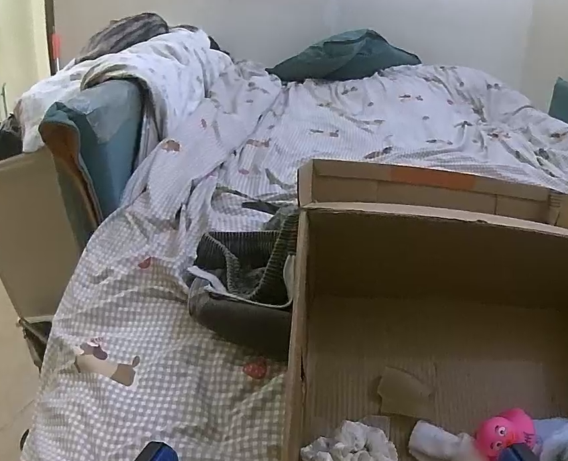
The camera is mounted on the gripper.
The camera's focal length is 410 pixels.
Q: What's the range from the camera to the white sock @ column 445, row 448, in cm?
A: 23.9 centimeters
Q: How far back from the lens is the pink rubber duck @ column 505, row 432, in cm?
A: 21.7 centimeters
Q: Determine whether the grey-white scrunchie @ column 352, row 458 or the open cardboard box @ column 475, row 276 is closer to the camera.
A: The grey-white scrunchie
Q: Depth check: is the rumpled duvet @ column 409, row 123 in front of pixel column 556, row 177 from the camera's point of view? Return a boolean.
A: False
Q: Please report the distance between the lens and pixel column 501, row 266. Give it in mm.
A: 291 millimeters
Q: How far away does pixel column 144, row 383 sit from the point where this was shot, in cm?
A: 32.5 centimeters
